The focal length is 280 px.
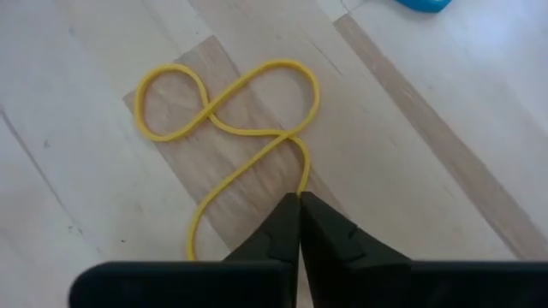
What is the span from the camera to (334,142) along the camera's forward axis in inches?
4.43

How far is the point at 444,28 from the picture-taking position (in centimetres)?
11.7

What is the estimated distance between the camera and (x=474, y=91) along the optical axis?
0.377ft

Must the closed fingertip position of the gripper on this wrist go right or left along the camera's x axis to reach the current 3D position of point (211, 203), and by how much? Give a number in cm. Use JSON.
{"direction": "left", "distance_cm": 3.6}

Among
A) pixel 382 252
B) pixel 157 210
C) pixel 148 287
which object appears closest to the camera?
pixel 148 287

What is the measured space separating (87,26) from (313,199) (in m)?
0.12

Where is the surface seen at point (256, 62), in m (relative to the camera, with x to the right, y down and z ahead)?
(-0.008, -0.039, 0.114)

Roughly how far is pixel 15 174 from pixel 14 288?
0.04 m

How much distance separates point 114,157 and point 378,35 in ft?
0.39

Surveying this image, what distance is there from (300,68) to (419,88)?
5.1cm

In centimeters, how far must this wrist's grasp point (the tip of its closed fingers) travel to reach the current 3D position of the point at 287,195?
1.0

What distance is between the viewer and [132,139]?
0.364ft

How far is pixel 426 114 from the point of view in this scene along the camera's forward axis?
0.374ft

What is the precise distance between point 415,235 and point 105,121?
13.3 centimetres

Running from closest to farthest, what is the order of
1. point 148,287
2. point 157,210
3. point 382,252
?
1. point 148,287
2. point 382,252
3. point 157,210

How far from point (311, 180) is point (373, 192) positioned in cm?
2.6

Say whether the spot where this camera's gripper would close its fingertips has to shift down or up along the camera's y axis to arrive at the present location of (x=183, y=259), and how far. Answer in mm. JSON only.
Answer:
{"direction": "down", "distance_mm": 22}

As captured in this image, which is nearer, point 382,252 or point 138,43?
point 382,252

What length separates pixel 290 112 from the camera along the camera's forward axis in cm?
11.3

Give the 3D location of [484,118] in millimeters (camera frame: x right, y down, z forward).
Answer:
(87, -16, 114)

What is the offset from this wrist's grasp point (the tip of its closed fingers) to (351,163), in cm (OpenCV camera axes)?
(2.0, -1.6, 0.2)

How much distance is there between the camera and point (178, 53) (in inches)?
4.48

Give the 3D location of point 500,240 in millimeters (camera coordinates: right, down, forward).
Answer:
(91, 34, 111)

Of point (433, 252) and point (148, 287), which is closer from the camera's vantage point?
point (148, 287)

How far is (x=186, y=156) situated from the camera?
4.37 inches

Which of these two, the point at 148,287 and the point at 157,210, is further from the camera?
the point at 157,210

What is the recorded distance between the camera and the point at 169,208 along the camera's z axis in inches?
4.30
